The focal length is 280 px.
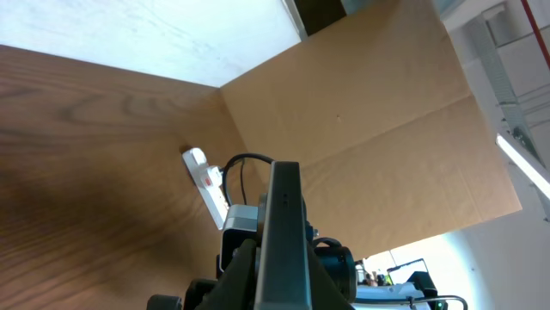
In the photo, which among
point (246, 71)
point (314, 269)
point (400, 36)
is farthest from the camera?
point (246, 71)

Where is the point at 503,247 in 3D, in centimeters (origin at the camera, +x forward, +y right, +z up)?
(315.6, 258.0, -105.3)

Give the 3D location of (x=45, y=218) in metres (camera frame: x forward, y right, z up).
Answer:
(0.339, -0.285, -0.077)

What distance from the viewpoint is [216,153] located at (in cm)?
84.5

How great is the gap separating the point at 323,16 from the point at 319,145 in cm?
43.2

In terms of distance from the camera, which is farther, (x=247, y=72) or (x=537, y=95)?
(x=537, y=95)

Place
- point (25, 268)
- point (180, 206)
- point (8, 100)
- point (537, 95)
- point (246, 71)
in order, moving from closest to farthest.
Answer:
point (25, 268)
point (8, 100)
point (180, 206)
point (246, 71)
point (537, 95)

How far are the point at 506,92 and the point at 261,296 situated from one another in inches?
152.83

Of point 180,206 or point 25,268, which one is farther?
point 180,206

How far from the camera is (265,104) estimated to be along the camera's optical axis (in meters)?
1.04

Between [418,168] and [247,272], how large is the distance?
1.00 m

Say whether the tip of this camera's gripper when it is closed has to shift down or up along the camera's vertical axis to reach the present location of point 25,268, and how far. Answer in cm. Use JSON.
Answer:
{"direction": "down", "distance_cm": 8.9}

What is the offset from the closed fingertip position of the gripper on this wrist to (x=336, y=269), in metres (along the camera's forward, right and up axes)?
(0.172, 0.058, -0.076)

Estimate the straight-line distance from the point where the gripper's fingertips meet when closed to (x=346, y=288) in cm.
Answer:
20.2

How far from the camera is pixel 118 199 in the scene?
44.9cm

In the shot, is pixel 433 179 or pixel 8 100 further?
pixel 433 179

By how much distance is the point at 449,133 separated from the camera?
89.7cm

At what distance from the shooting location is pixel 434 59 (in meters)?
0.88

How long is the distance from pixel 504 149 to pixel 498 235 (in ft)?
3.23

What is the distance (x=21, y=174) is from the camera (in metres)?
0.33

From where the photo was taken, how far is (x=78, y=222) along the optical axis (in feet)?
1.23

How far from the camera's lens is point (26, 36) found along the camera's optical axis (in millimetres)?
385

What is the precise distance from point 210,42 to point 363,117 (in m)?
0.56

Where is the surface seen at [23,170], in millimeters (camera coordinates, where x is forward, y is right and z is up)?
(338, -311, -18)

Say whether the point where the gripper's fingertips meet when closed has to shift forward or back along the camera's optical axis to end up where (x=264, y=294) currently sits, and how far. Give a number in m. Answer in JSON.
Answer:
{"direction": "back", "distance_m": 0.033}

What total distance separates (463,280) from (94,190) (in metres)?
4.09

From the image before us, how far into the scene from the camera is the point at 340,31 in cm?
93.4
